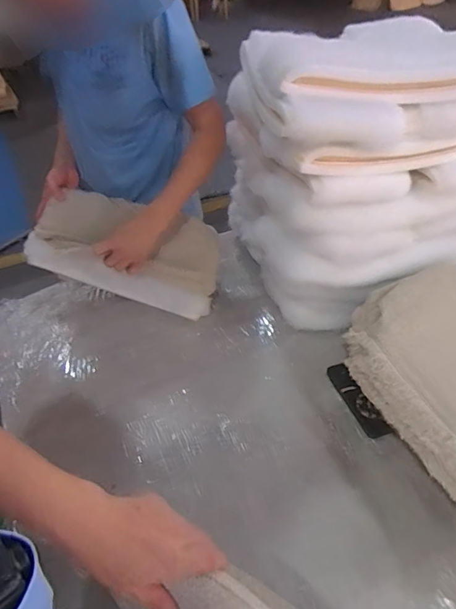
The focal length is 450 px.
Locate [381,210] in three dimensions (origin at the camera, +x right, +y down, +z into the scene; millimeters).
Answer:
(269, -165, 791)

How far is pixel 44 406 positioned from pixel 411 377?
679 millimetres

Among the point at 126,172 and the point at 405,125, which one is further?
the point at 126,172

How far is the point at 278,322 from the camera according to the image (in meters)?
0.99

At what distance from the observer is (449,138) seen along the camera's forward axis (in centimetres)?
76.0

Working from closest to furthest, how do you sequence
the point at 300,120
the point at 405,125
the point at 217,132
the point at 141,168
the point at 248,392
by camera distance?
1. the point at 300,120
2. the point at 405,125
3. the point at 248,392
4. the point at 217,132
5. the point at 141,168

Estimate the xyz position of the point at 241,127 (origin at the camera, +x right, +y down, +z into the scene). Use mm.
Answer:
(30, -394, 1005)

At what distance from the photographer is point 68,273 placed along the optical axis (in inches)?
41.62

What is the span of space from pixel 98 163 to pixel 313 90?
0.61 m

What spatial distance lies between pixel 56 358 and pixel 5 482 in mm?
566

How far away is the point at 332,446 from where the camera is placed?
79.2 cm

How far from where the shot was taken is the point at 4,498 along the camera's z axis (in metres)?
0.42

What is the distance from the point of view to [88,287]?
3.643ft

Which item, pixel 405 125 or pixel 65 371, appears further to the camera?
pixel 65 371

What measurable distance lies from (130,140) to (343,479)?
2.762ft

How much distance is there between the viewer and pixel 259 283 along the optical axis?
3.519 feet

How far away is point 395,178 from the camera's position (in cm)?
77.1

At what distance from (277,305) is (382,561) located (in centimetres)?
52.7

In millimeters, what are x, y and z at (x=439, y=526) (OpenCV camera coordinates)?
(313, 329, 669)

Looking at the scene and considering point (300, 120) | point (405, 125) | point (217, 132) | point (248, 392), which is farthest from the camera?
point (217, 132)

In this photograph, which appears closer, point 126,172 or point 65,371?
point 65,371

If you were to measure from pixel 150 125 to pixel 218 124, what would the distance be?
0.17 meters

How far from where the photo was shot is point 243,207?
44.11 inches
